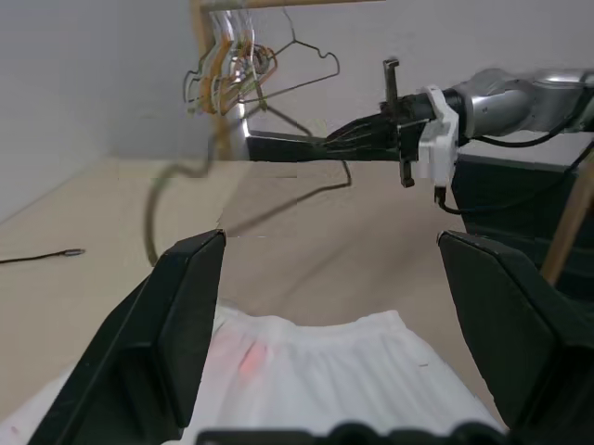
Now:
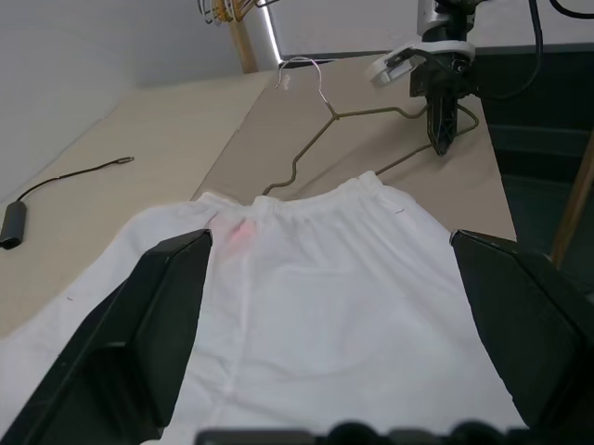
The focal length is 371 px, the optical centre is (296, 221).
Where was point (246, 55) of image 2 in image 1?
[223, 140]
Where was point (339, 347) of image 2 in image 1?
out of view
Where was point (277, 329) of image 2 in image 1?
out of view
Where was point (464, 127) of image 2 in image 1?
hidden
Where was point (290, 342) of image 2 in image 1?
out of view
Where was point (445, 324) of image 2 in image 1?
out of view
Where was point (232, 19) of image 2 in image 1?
[216, 111]
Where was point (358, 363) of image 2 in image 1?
out of view
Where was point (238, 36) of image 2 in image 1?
[219, 123]
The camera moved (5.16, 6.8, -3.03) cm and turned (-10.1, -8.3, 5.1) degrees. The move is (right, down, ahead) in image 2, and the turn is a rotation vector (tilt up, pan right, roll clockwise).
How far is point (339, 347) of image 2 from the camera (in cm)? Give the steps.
Same point in image 1: out of view, so can't triangulate
Depth by eye: about 30.6 cm
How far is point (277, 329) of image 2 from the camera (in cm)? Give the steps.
Same point in image 1: out of view, so can't triangulate
Depth by eye: about 33.1 cm
